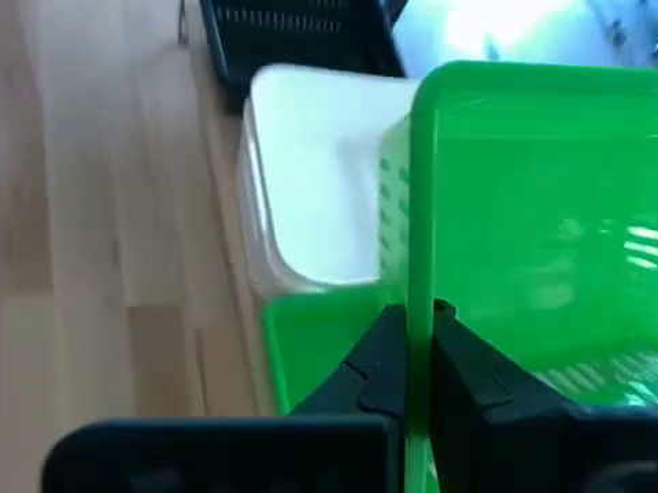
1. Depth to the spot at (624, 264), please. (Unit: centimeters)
Estimated at 18.8 centimeters.
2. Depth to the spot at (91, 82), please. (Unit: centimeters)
Estimated at 39.7 centimeters.
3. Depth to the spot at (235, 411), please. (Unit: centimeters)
Estimated at 34.8 centimeters.
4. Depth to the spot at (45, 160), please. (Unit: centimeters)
Estimated at 36.1 centimeters.
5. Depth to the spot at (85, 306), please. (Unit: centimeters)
Estimated at 33.7 centimeters.
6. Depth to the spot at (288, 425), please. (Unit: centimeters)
Estimated at 3.5 centimeters.
